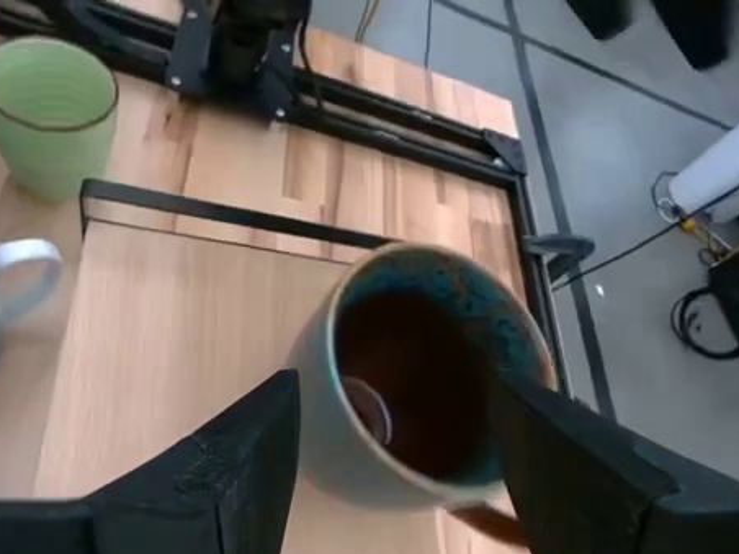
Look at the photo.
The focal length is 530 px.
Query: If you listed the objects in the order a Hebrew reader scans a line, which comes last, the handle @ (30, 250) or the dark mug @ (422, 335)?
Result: the handle
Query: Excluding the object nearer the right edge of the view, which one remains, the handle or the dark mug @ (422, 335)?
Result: the handle
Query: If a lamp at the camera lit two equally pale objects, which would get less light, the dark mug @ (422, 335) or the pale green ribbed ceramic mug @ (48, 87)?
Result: the pale green ribbed ceramic mug
